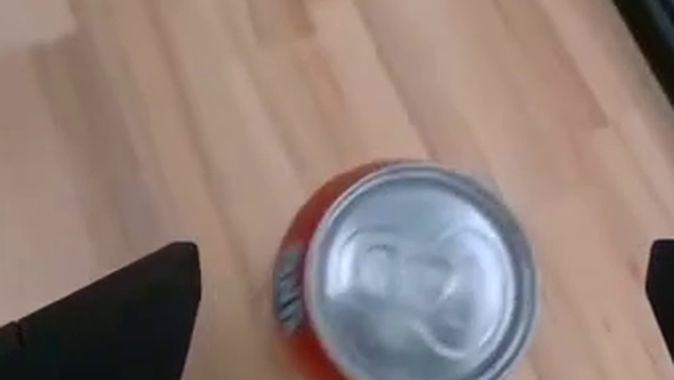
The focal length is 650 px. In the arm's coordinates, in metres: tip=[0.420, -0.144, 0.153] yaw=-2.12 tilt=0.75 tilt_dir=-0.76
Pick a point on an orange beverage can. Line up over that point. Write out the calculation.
Orange beverage can: pixel (406, 291)
Spot straight below the gripper: (387, 294)
Gap right in the image: about 0.004 m
Gap up in the image: about 0.000 m
Image right, in the arm's axes = (cos(yaw), sin(yaw)) = (cos(-2.12), sin(-2.12)) = (-0.522, -0.853)
Image up, in the arm's axes = (-sin(yaw), cos(yaw)) = (0.853, -0.522)
Move = gap right * image right + gap up * image up = 0.004 * (-0.522, -0.853) + 0.000 * (0.853, -0.522) = (-0.002, -0.003) m
Target = tip + move = (0.420, -0.144) + (-0.002, -0.003) = (0.418, -0.147) m
Length of the move = sqrt((-0.002)^2 + (-0.003)^2) = 0.004 m
Lined up before the move (within 0.02 m)? 0.004 < 0.02, so yes
